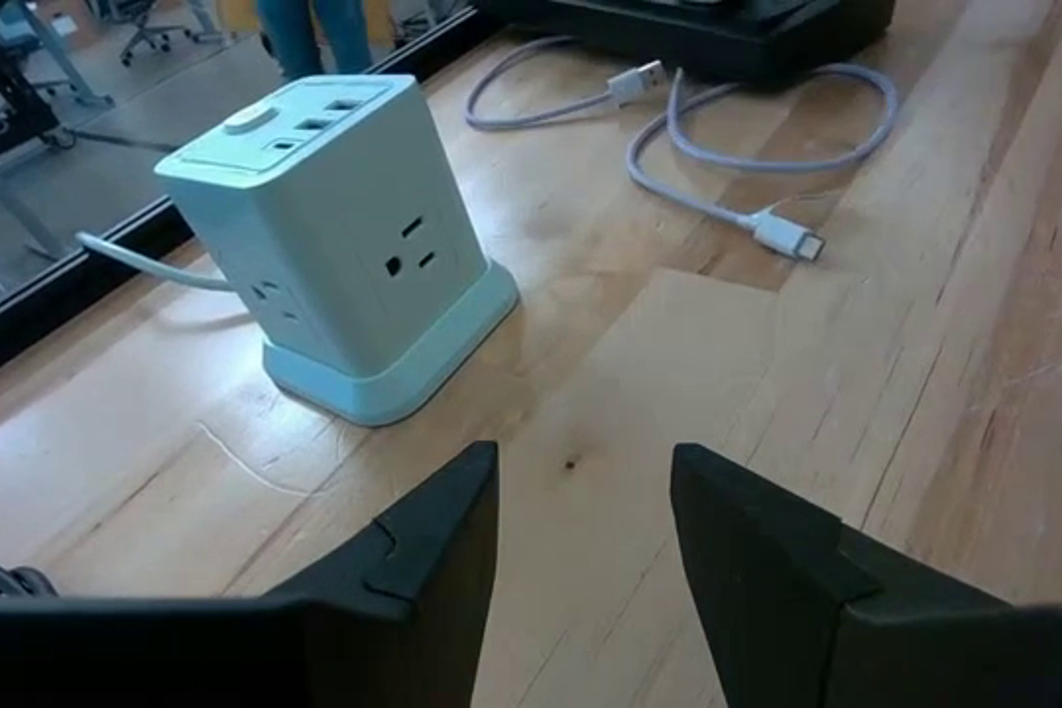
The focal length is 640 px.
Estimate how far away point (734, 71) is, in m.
0.314
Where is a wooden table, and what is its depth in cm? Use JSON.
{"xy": [998, 394], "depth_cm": 16.1}
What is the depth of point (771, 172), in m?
0.261
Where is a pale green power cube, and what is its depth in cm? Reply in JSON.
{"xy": [347, 235], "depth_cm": 18.3}
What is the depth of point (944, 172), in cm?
23.2
